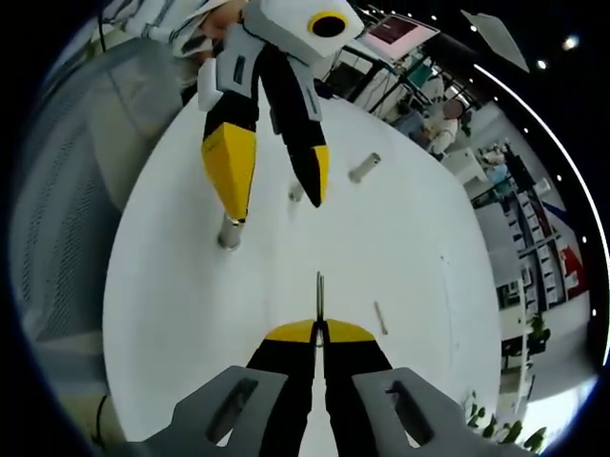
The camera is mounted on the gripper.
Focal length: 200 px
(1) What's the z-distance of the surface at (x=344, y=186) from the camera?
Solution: 13.2 in
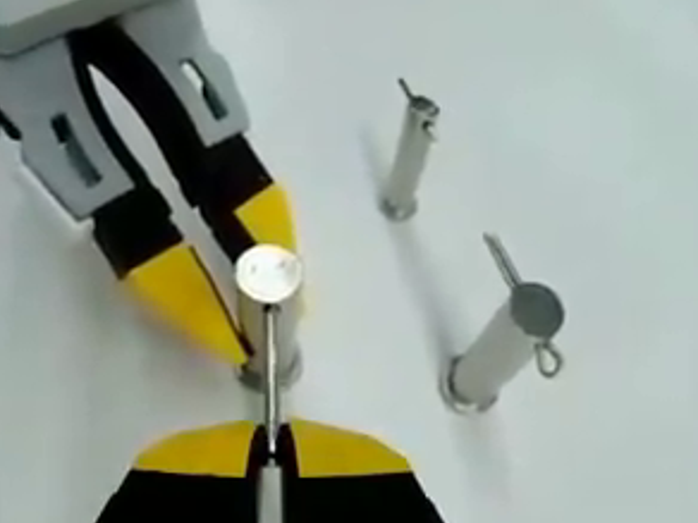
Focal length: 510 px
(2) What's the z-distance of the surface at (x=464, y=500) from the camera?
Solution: 6.8 in
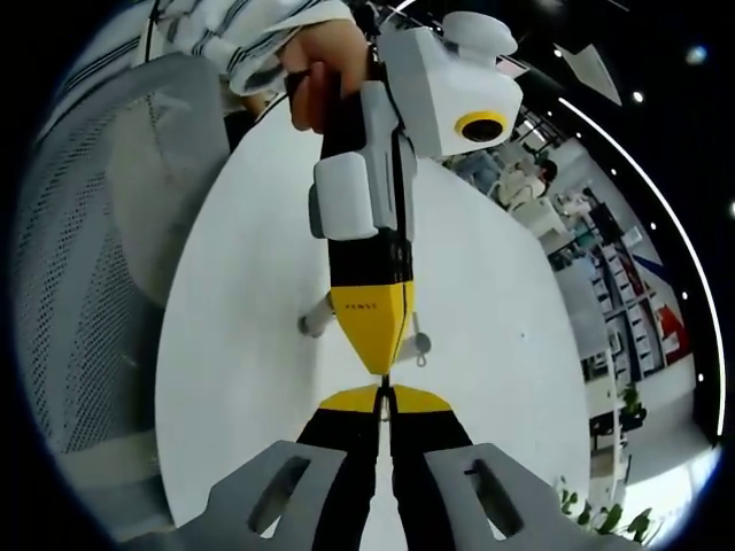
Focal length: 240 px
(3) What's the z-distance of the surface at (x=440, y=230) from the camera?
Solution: 17.3 in
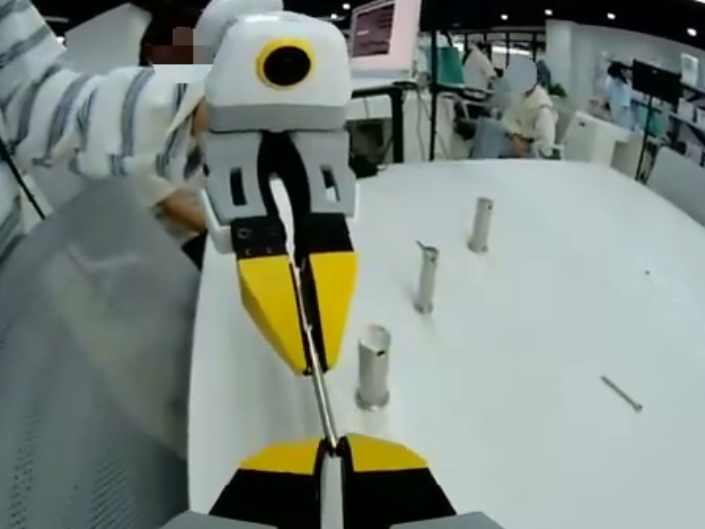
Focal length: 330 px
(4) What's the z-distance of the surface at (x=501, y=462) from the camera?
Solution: 6.9 in
